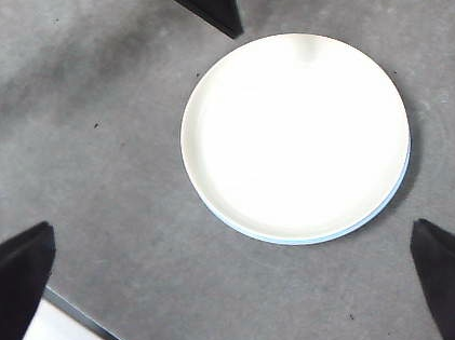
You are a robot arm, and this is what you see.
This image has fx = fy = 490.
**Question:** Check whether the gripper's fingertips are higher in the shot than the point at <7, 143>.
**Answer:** no

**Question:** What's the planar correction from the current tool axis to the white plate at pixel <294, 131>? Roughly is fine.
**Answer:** 59 millimetres to the right; 107 millimetres down

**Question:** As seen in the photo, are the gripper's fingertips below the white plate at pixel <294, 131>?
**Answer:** yes

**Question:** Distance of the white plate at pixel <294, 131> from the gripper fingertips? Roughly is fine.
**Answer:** 347 millimetres

